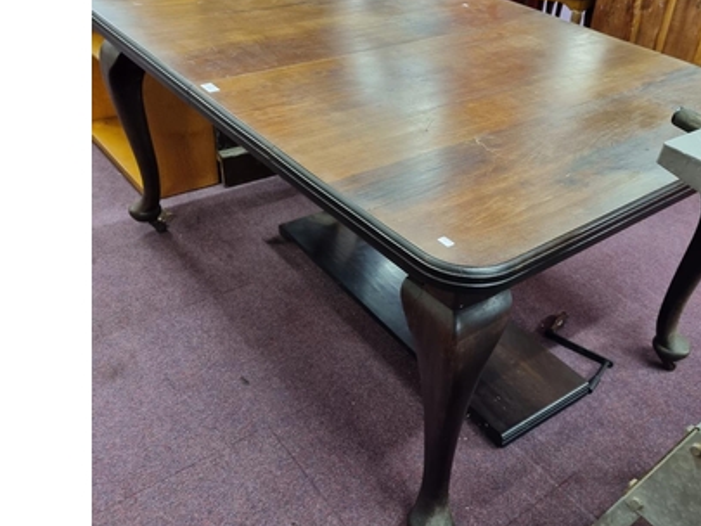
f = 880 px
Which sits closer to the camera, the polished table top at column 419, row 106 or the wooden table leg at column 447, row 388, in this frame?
the wooden table leg
